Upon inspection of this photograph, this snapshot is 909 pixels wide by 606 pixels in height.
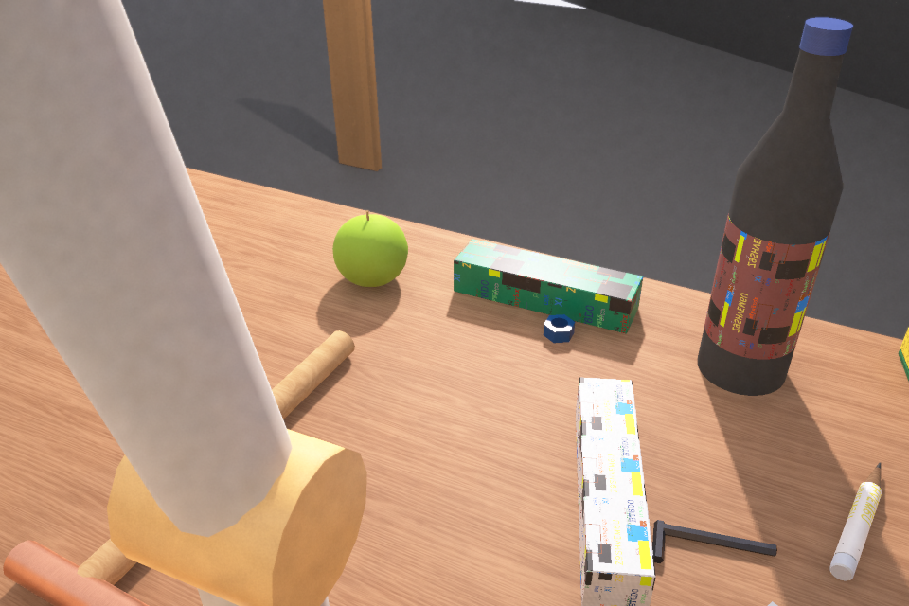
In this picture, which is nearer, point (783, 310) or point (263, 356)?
point (783, 310)

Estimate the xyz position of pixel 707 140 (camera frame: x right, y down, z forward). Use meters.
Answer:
(1.075, -0.689, 3.381)

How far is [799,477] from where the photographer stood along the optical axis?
1.984ft

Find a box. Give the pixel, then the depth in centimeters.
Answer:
[612,497], 53.9 centimeters

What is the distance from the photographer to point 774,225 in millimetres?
590

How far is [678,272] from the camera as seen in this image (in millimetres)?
2545

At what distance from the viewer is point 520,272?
77.2cm

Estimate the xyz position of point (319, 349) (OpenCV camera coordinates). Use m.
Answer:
(-0.118, 0.041, 0.697)

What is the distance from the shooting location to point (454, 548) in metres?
0.55

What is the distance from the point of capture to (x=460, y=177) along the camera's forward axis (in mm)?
3114

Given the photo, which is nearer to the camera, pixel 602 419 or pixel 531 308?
pixel 602 419

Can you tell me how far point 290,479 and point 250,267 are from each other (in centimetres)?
57.1

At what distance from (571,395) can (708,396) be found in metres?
0.12

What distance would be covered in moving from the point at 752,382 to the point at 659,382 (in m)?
0.08

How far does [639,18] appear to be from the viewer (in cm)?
475.1

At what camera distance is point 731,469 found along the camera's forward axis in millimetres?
612

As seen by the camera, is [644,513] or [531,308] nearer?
[644,513]

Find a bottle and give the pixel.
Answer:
(777,227)

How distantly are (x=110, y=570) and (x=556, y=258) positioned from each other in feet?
1.57
